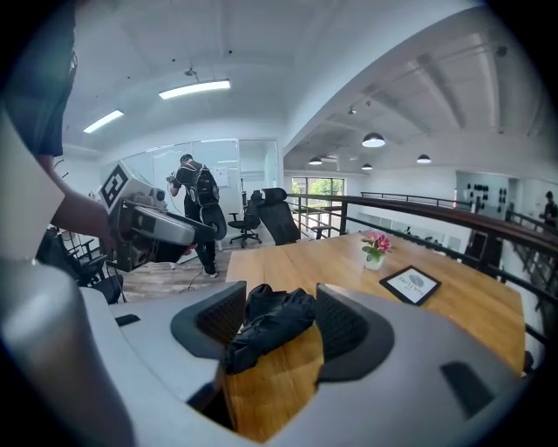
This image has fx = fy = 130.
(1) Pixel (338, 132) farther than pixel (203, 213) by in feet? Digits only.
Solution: 9.2
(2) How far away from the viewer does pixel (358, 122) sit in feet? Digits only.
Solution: 11.5
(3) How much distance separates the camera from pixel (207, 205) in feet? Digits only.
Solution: 5.4
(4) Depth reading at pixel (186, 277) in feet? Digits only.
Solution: 5.0
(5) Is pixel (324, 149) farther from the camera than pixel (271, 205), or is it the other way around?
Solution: pixel (324, 149)
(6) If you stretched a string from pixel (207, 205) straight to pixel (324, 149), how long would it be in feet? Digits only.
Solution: 18.6
